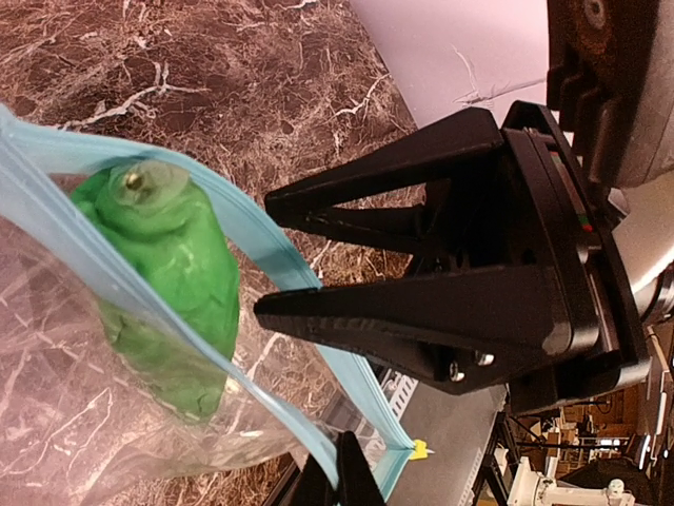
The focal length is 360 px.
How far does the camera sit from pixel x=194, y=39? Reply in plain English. 278 mm from the camera.
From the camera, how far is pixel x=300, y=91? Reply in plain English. Approximately 376 mm.
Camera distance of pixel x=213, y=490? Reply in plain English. 239 mm from the camera.
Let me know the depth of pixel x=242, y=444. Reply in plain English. I'd say 257 mm.
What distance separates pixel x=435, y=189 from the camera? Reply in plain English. The depth is 125 mm.
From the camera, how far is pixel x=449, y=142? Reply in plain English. The camera is 103 mm from pixel x=449, y=142.
